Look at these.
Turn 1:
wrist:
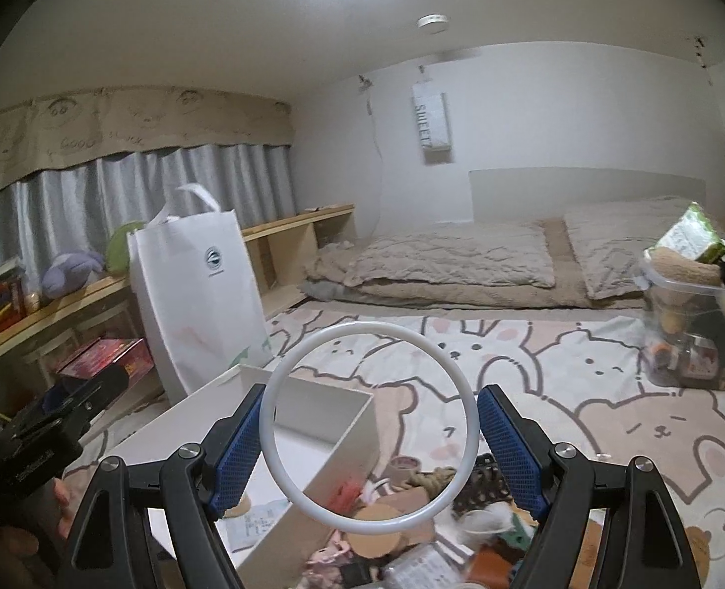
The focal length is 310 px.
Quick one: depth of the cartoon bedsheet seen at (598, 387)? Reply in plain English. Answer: The photo places the cartoon bedsheet seen at (598, 387) at a depth of 0.401 m.
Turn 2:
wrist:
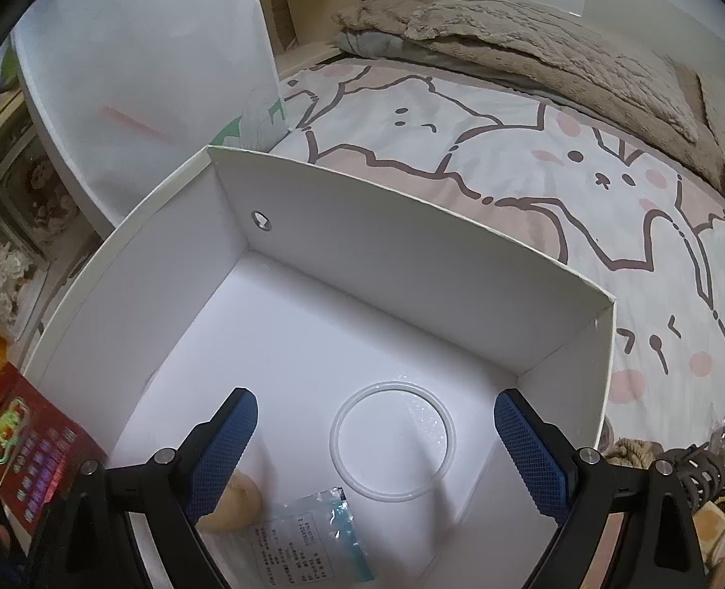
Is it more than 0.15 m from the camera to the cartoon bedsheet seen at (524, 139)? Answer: yes
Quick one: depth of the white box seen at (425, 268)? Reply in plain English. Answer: The camera is separated from the white box seen at (425, 268) by 0.164 m.
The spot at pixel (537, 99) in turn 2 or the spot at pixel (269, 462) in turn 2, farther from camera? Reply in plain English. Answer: Of the spot at pixel (537, 99) in turn 2 and the spot at pixel (269, 462) in turn 2, the more distant from the viewpoint is the spot at pixel (537, 99) in turn 2.
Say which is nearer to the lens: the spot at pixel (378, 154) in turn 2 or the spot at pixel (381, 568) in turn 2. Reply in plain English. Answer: Comparing the spot at pixel (378, 154) in turn 2 and the spot at pixel (381, 568) in turn 2, the smaller distance from the camera belongs to the spot at pixel (381, 568) in turn 2.
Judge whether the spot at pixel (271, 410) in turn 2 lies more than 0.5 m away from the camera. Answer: no
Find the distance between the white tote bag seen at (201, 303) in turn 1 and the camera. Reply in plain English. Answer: The depth at the white tote bag seen at (201, 303) in turn 1 is 0.518 m.
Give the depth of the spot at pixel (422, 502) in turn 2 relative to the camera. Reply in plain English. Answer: The camera's distance to the spot at pixel (422, 502) in turn 2 comes out to 0.157 m.
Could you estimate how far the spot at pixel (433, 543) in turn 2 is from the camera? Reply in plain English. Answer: The distance between the lens and the spot at pixel (433, 543) in turn 2 is 0.140 m.
